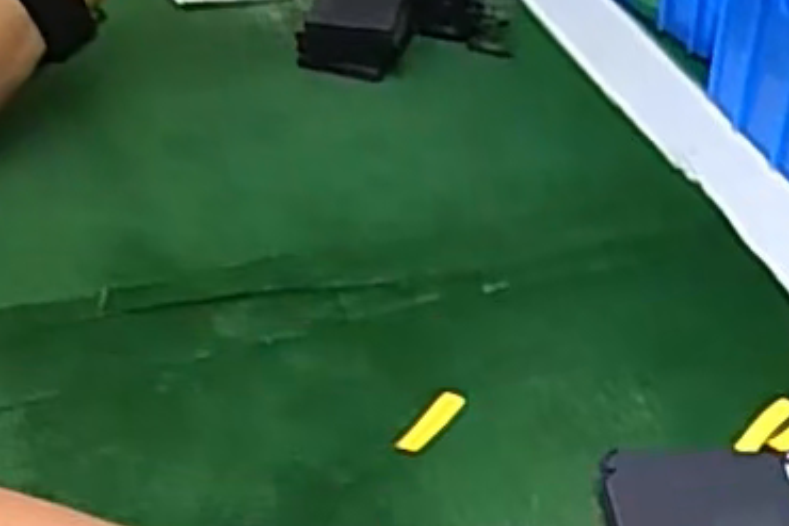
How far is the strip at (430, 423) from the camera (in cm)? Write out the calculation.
Opposite edges: (459, 393), (403, 454)
True span ~ 2.5 cm
Apparent span = sqrt((459 - 403)**2 + (454 - 393)**2) = 83 px
Focal length ~ 1290 px
Distance = focal length * true span / apparent span = 1290 * 2.5 / 83 = 38.9 cm
